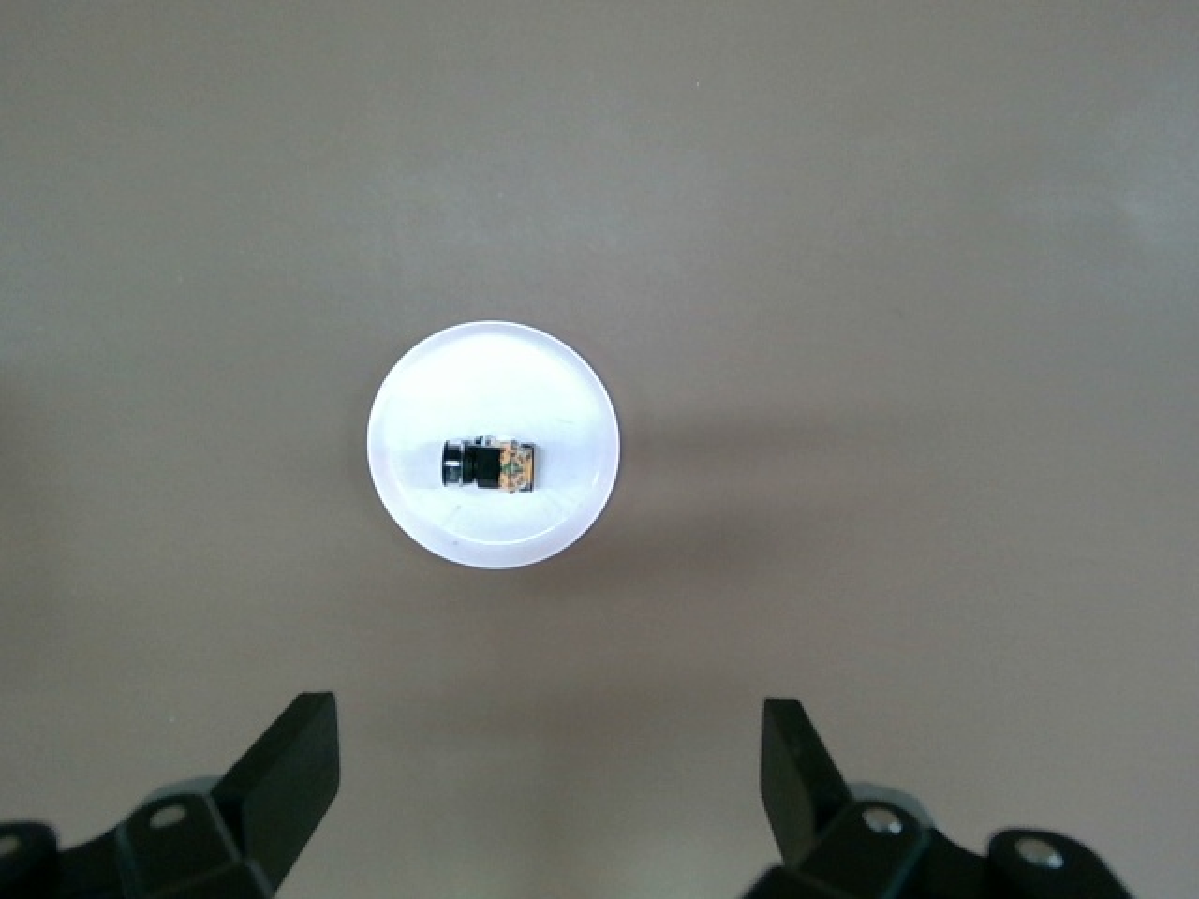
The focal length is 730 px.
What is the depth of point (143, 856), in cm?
9.8
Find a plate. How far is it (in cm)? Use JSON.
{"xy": [452, 534], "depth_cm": 55.8}
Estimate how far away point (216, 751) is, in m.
0.59
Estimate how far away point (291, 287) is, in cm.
52.7
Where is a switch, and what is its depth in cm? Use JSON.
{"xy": [489, 463], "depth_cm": 52.2}
